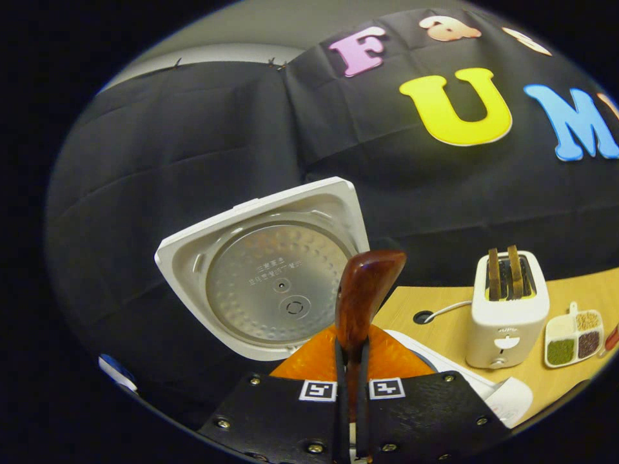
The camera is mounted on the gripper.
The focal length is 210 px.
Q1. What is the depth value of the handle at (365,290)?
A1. 8.8 centimeters.

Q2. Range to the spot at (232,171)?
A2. 86.5 centimeters.

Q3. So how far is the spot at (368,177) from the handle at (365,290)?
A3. 66.5 centimeters.

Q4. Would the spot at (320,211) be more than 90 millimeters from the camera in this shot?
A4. Yes.

